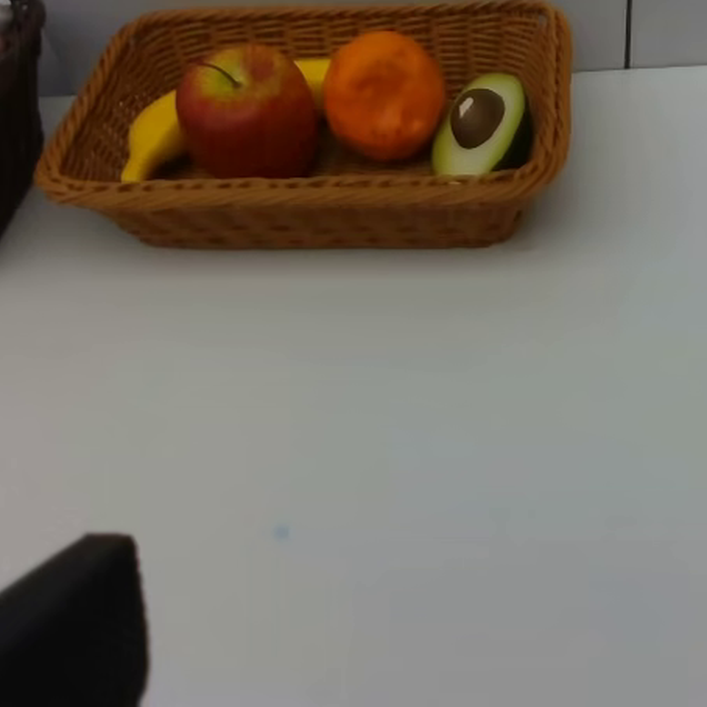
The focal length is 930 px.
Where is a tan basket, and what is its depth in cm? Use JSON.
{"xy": [318, 218], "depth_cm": 52.1}
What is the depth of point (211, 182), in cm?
50.3
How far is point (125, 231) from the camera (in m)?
0.585
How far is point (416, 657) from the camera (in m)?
0.388
